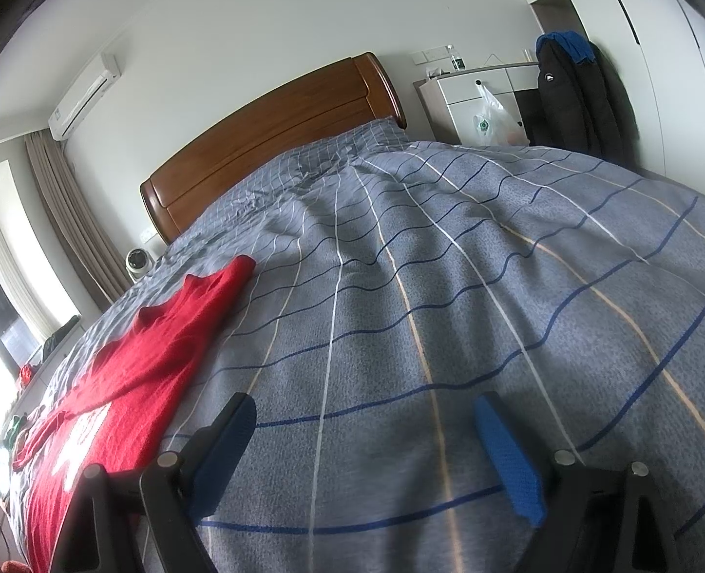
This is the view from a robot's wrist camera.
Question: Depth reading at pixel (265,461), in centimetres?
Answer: 10.8

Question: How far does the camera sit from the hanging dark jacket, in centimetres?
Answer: 92.2

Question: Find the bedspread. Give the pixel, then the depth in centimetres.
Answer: (457,296), 15.3 cm

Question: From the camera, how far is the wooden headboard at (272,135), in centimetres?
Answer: 157.8

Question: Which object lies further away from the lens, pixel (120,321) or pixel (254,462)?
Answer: pixel (120,321)

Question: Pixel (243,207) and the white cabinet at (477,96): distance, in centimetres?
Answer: 124.5

